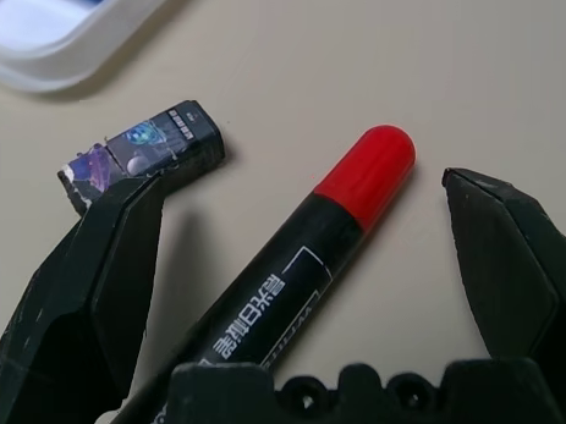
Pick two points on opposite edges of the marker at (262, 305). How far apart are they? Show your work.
Actual size ≈ 1.8 cm
Endpoints: (234, 281), (295, 334)
Apparent size = √((295 − 234)² + (334 − 281)²) = 81 px
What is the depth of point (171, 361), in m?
0.099
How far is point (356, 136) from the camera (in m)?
0.141
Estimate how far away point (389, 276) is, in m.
0.118
